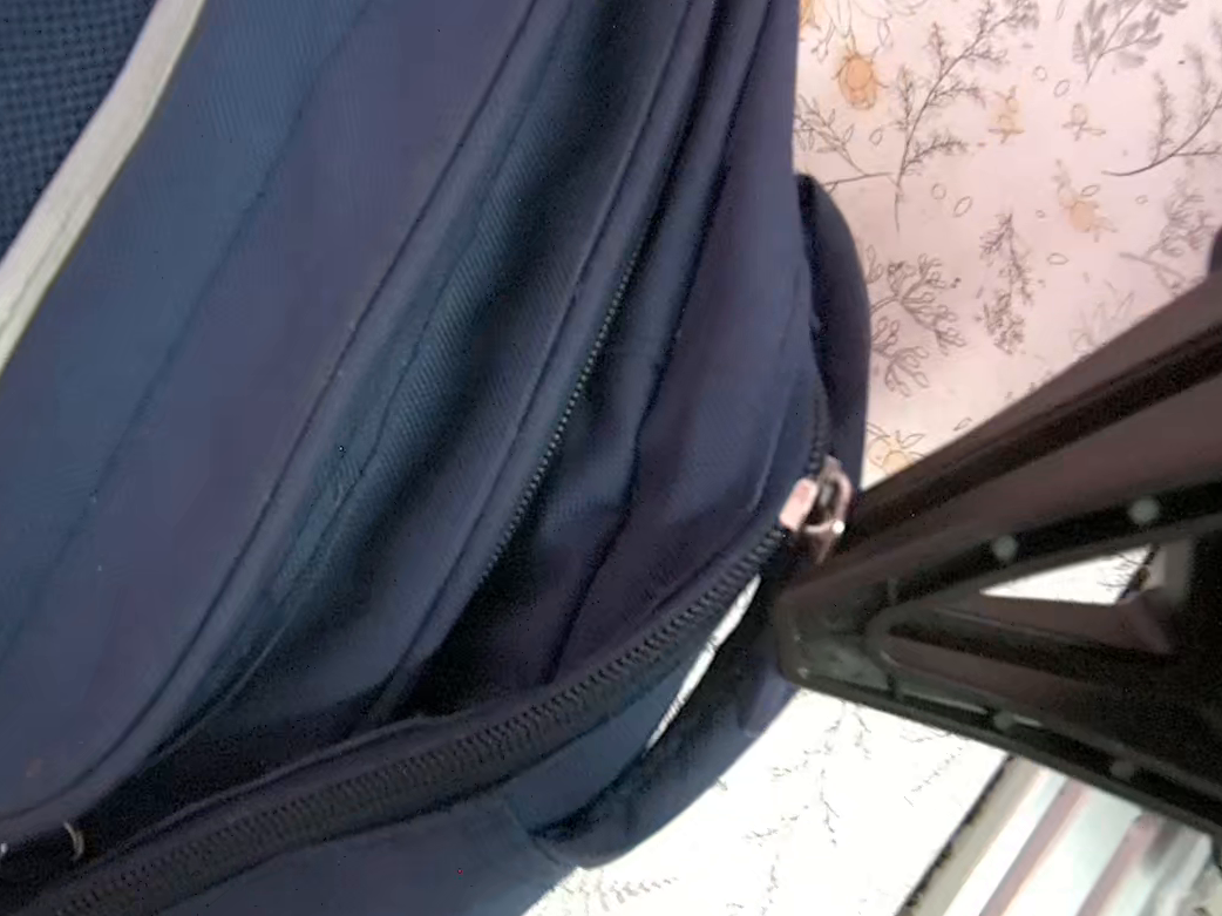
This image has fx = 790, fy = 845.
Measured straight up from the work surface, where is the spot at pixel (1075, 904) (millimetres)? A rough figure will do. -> 0 mm.
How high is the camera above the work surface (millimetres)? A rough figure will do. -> 220 mm.
